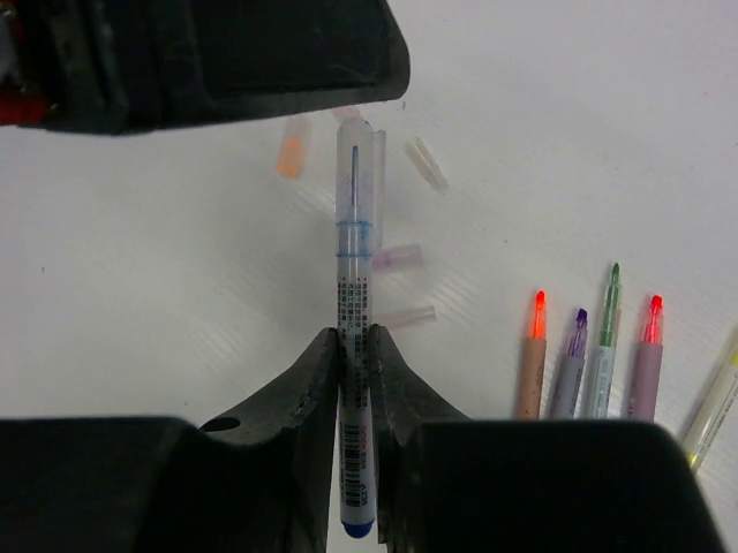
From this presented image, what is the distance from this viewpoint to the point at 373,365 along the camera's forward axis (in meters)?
0.113

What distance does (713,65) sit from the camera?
0.828 feet

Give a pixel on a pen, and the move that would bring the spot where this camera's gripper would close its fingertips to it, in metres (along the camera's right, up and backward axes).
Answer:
(354, 271), offset (0.000, 0.022, 0.009)

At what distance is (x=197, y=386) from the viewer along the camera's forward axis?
0.269 meters

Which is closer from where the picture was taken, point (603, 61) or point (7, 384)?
point (603, 61)

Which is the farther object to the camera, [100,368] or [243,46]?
[100,368]

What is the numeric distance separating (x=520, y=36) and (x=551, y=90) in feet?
0.135

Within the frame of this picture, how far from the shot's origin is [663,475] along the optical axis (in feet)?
0.106

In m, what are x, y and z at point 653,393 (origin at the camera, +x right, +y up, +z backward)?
(0.140, -0.056, -0.224)

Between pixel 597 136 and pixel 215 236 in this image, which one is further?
pixel 215 236

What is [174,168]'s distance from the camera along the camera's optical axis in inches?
11.76

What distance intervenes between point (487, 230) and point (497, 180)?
31mm

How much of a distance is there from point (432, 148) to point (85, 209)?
0.767ft

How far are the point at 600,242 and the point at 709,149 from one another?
7.8 centimetres

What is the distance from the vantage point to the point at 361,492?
141 millimetres

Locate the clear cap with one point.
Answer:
(355, 173)

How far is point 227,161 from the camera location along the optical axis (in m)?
0.293

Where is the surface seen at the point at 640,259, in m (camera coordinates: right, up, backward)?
(0.144, 0.011, -0.241)

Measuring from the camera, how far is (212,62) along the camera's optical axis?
7.3cm
